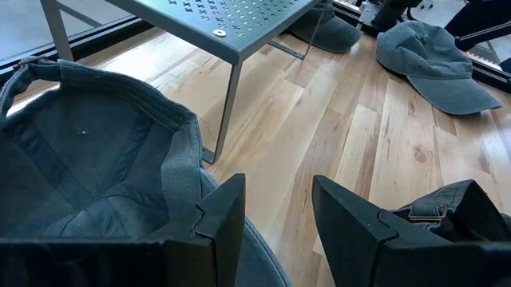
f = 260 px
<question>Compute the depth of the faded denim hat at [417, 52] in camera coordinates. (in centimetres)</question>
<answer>54.2</answer>
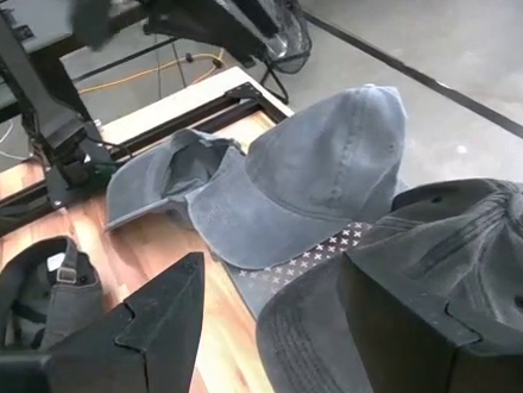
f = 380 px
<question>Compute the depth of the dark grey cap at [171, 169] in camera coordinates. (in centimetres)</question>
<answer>68.1</answer>
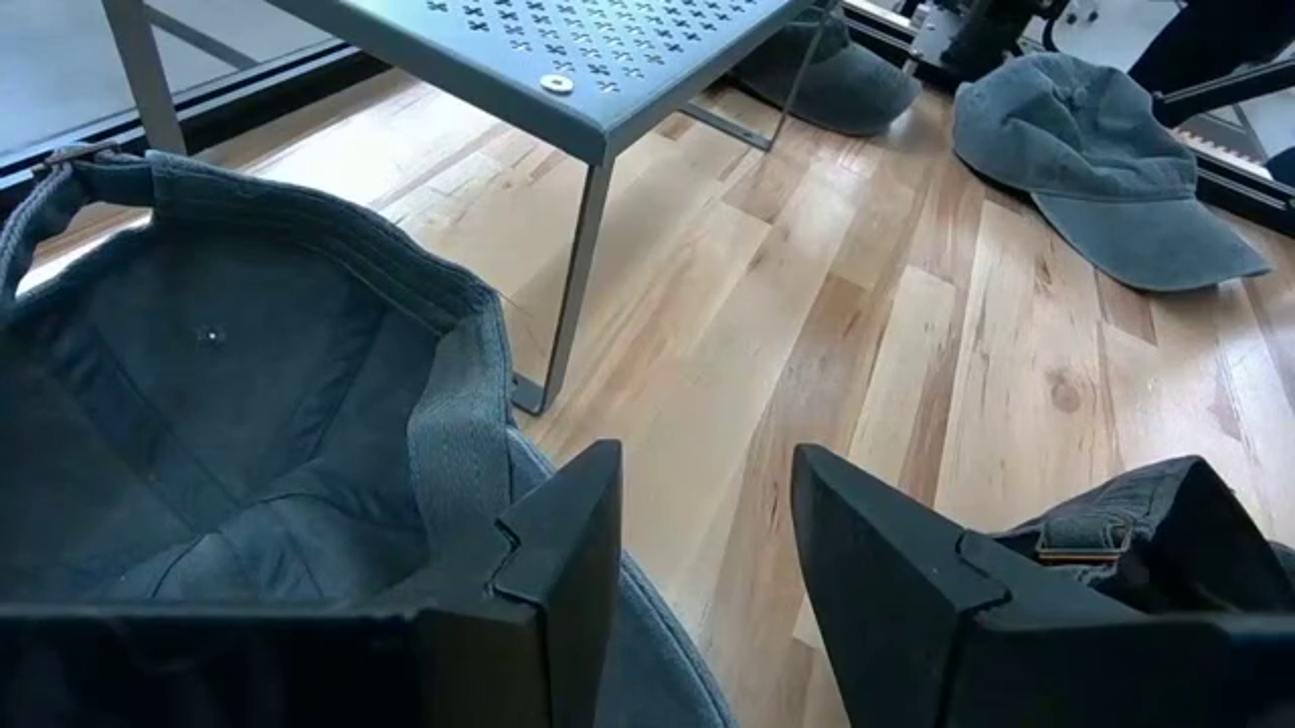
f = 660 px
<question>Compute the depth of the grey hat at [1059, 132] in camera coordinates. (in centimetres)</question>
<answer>54.2</answer>
